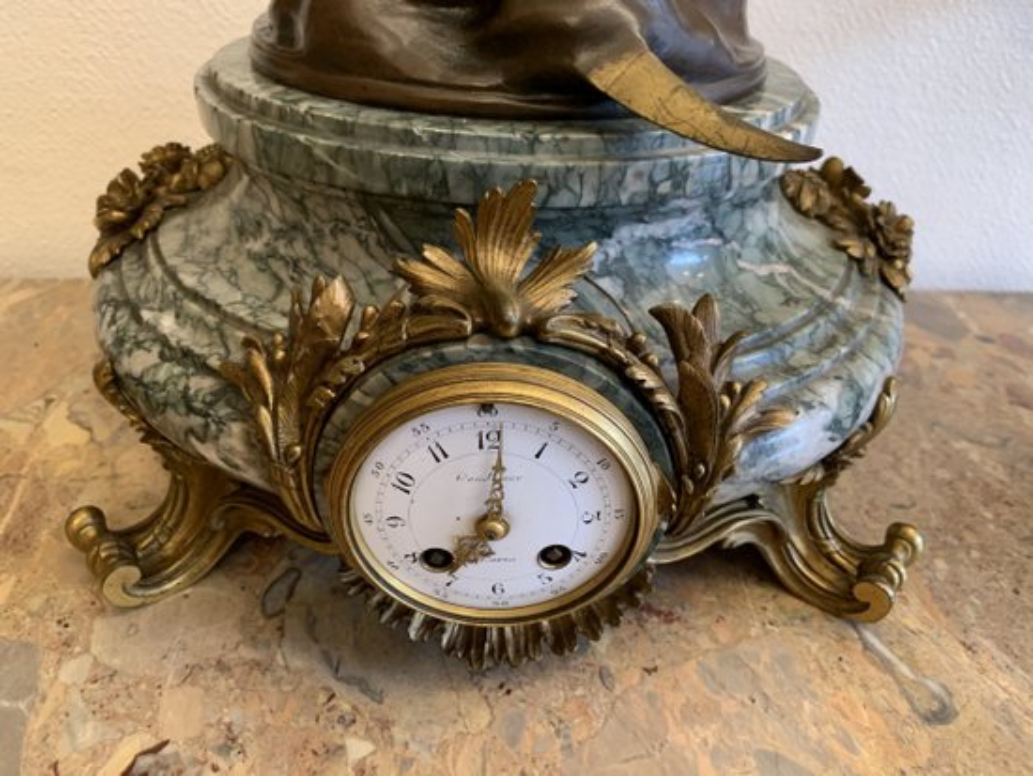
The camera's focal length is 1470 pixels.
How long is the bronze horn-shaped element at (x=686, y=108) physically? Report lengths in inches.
close to 3.0 in
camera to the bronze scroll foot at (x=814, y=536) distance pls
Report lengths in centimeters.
It's 59.5 cm away.
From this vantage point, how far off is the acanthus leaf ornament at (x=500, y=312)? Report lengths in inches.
18.3 in or so.
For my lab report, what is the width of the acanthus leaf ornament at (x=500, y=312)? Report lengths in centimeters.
Around 18.0 cm, I'd say.
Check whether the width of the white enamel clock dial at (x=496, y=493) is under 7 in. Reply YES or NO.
YES
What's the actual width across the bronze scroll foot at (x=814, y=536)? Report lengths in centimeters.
9.4 cm wide.
